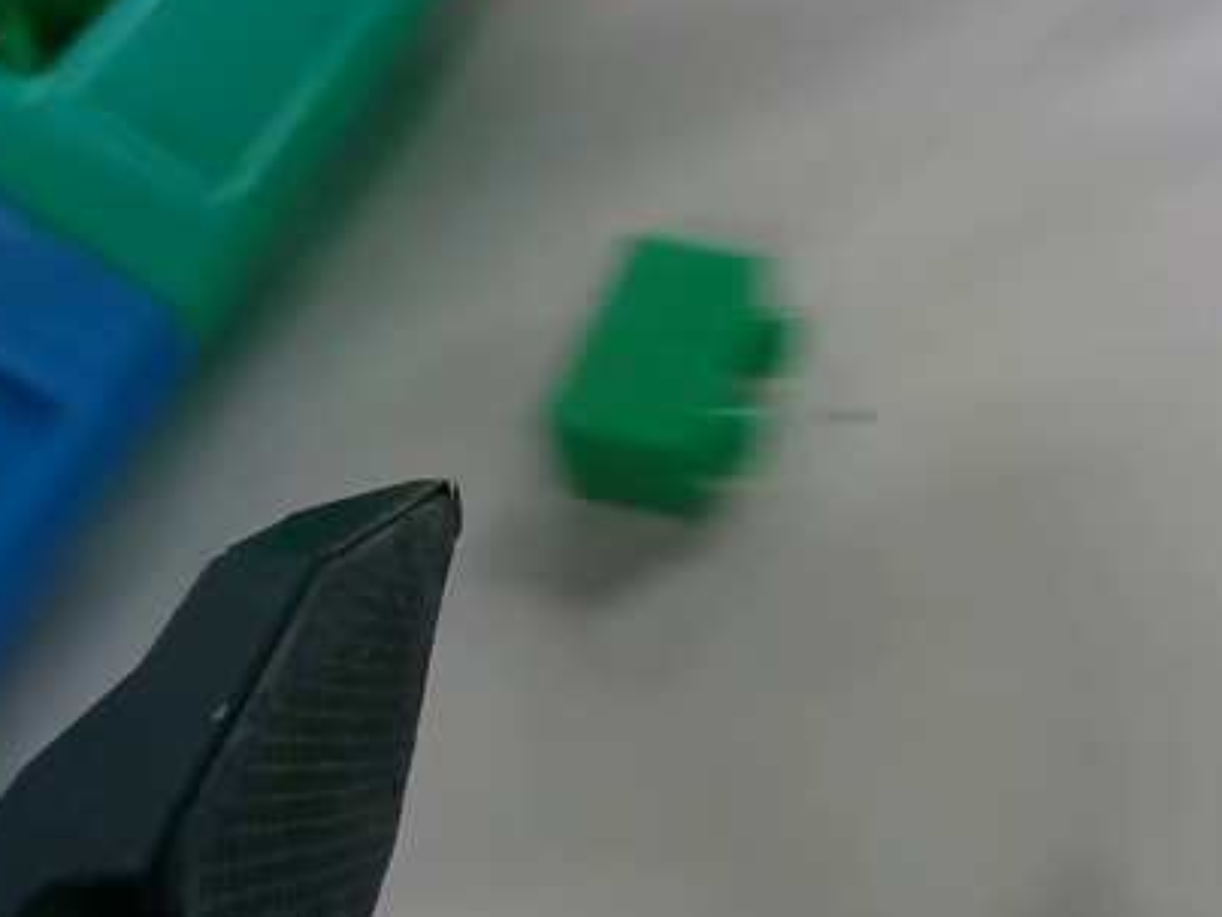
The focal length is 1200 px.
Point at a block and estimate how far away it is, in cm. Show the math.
Location: (666, 370)
Edge pixels: (624, 507), (720, 248)
Size in pixels = sqrt((720 - 624)^2 + (507 - 248)^2) = 276 px
Physical size ≈ 3.6 cm
Distance from the camera = focal length * physical size / size in pixels = 1200 * 3.6 / 276 = 15.7 cm
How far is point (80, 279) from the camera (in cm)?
13.9
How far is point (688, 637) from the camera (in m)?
0.138
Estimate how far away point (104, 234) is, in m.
0.140
